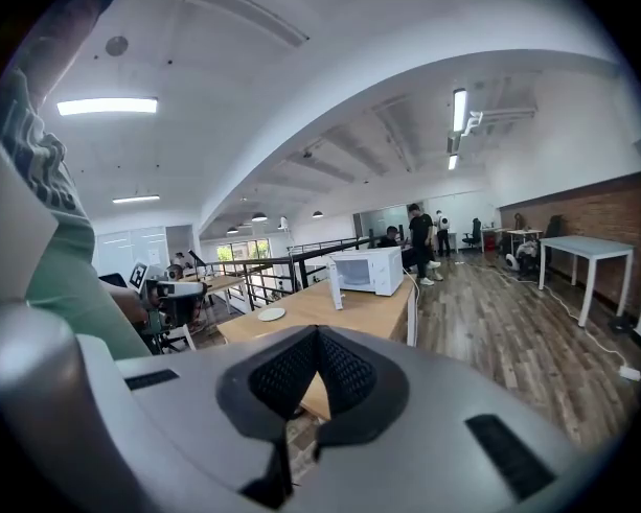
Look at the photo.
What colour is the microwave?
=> White
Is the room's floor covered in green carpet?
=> No
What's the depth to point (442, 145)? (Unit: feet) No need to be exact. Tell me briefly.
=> Point (442, 145) has a depth from the camera of 11 feet.
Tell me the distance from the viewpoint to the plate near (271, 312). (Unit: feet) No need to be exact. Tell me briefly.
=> The camera is separated from the plate near (271, 312) by 3 feet.
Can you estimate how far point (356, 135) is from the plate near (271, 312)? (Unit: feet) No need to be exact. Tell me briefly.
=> The real-world distance between the plate near (271, 312) and point (356, 135) is approximately 14 feet.
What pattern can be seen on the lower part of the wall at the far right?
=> A brick pattern
